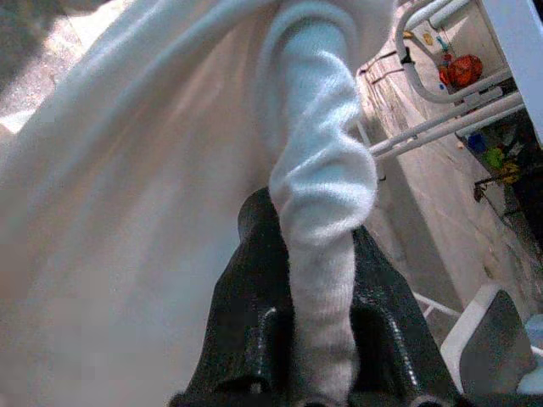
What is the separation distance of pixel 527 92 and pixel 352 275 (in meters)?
0.473

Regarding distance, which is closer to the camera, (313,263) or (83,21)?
(313,263)

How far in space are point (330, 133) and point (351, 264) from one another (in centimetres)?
2.4

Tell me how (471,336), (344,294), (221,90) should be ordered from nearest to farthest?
(344,294)
(221,90)
(471,336)

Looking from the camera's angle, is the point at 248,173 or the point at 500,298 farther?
the point at 500,298

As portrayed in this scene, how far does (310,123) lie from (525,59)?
460 millimetres

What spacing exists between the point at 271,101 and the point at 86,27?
95.5 centimetres

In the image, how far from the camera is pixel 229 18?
80 millimetres

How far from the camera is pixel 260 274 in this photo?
6.3cm

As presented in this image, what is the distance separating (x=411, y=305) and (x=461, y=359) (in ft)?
2.528

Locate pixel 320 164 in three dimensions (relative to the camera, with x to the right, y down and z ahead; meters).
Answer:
(0.008, -0.007, 0.061)

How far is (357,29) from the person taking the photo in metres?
0.072

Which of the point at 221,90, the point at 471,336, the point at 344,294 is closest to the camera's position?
the point at 344,294

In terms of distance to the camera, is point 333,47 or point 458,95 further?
point 458,95

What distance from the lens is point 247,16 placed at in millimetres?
79

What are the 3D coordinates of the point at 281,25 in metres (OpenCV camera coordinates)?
(0.002, -0.037, 0.071)

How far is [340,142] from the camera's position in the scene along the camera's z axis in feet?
0.198

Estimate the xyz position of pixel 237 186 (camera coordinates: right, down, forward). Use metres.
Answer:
(-0.011, -0.004, 0.104)

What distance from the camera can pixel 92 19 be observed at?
83.2 cm

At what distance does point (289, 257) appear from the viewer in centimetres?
6.3

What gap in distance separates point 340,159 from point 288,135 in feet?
0.041

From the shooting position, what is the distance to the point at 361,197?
0.061 metres

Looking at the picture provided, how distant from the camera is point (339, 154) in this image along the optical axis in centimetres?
6.0
